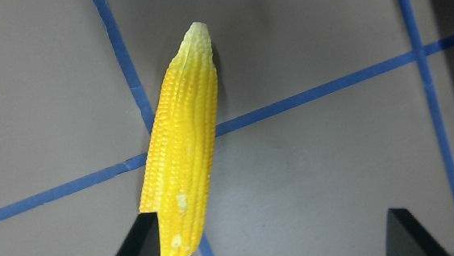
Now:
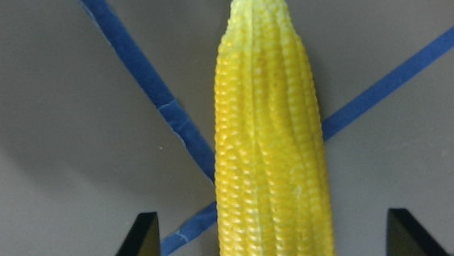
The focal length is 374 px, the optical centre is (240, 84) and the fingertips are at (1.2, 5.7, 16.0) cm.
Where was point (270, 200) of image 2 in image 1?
[172, 151]
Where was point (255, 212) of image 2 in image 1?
[163, 155]
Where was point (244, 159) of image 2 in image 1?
[165, 126]
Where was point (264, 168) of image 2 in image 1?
[173, 133]
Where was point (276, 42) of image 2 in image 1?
[197, 69]
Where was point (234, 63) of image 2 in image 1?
[173, 75]
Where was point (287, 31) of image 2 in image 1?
[206, 65]
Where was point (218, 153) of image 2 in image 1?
[154, 120]
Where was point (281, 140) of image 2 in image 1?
[186, 120]
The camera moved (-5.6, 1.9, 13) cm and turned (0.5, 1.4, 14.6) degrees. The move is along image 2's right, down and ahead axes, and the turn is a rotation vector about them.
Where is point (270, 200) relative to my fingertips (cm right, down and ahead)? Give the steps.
In image 1: (172, 151)
Lens distortion: small
With the camera's turn undone = (172, 151) rotated by (-0.5, -1.4, -14.6) degrees = (182, 171)
Disparity in x = 182 - 270 = -88 px
Pixels from centre = 182 - 240 = -58 px
Depth = (focal length · move right - pixels from centre · move ahead) / disparity = (374 · (-5.6) - (-58) · 13) / (-88) = (-2094.4 - (-754)) / (-88) = -1340.4 / (-88) = 15.2 cm
Right of the camera = (x - centre x) · depth / focal length = (270 - 240) · 15.2 / 374 = 1.2 cm
Down from the camera = (y - centre y) · depth / focal length = (200 - 84) · 15.2 / 374 = 4.7 cm
From the fingertips = (right, down, depth) - fingertips = (1.2, 4.7, 15.2) - (1.2, 5.7, 16.0) = (0.0, -1.0, -0.8) cm
Would closing now pinch that exact spot? maybe
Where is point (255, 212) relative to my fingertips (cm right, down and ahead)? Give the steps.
In image 1: (163, 155)
Lens distortion: small
With the camera's turn undone = (163, 155) rotated by (-0.5, -1.4, -14.6) degrees = (174, 177)
Disparity in x = 174 - 255 = -81 px
Pixels from centre = 174 - 240 = -66 px
Depth = (focal length · move right - pixels from centre · move ahead) / disparity = (374 · (-5.6) - (-66) · 13) / (-81) = (-2094.4 - (-858)) / (-81) = -1236.4 / (-81) = 15.3 cm
Right of the camera = (x - centre x) · depth / focal length = (255 - 240) · 15.3 / 374 = 0.6 cm
Down from the camera = (y - centre y) · depth / focal length = (212 - 84) · 15.3 / 374 = 5.2 cm
From the fingertips = (right, down, depth) - fingertips = (0.6, 5.2, 15.3) - (1.2, 5.7, 16.0) = (-0.6, -0.5, -0.7) cm
Would closing now pinch that exact spot? yes
